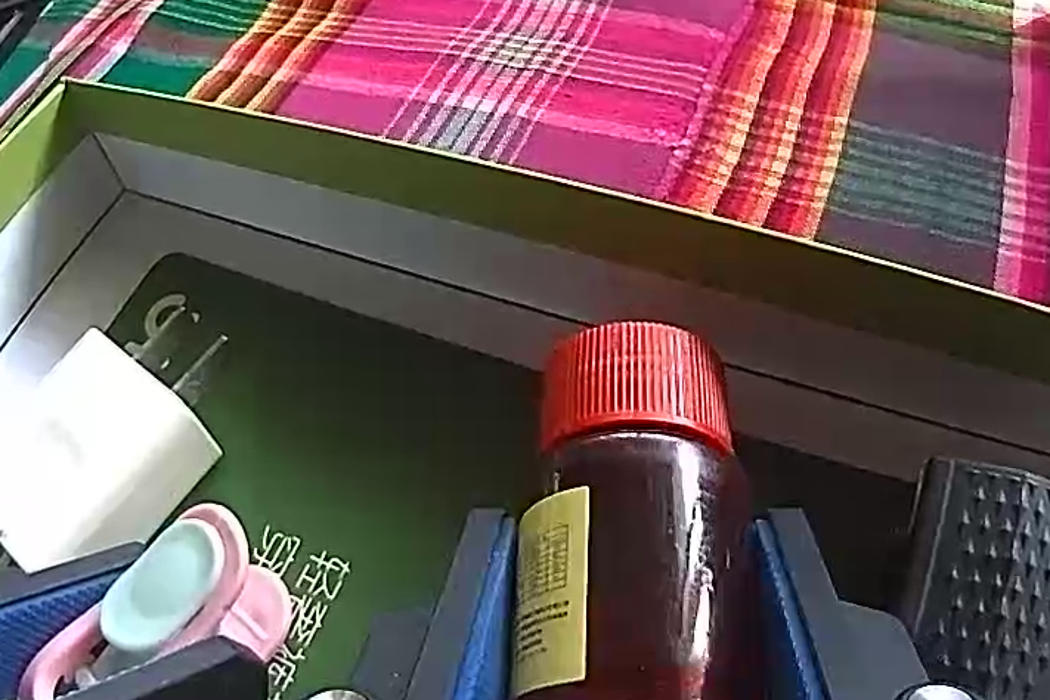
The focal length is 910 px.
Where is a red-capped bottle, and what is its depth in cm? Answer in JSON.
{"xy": [635, 649], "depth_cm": 9.5}
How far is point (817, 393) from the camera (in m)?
0.144
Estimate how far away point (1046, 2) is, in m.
0.217
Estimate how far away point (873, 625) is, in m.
0.093
